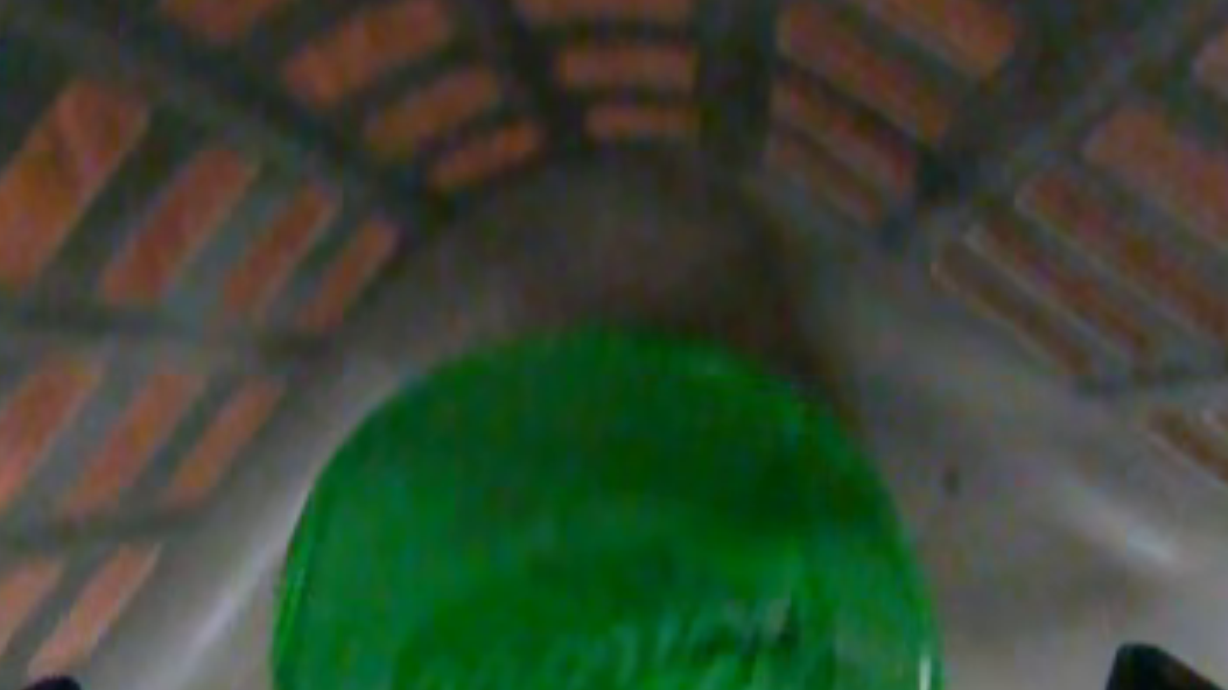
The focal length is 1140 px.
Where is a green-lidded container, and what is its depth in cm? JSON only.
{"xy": [610, 646], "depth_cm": 9.5}
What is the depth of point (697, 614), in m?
0.094
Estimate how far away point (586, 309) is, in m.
0.205
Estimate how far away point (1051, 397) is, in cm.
18.7
